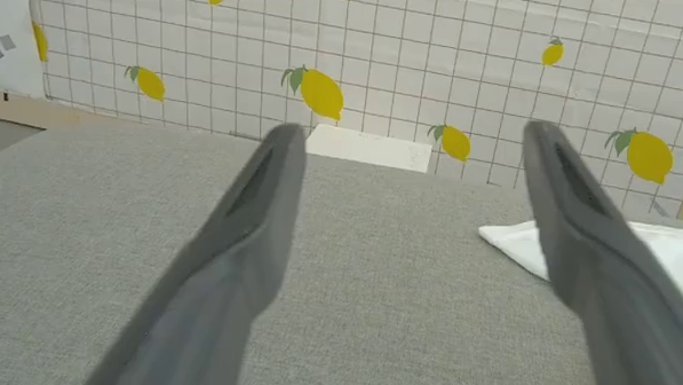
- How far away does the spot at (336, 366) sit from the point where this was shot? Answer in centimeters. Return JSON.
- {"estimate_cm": 32.9}
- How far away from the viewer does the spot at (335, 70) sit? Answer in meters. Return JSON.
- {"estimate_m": 1.017}
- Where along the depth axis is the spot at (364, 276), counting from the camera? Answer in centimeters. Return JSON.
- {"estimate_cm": 39.0}
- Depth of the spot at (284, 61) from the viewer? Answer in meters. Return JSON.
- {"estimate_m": 1.034}
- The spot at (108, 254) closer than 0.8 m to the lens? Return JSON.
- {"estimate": true}
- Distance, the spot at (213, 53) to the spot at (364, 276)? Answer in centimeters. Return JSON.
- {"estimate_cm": 78.6}
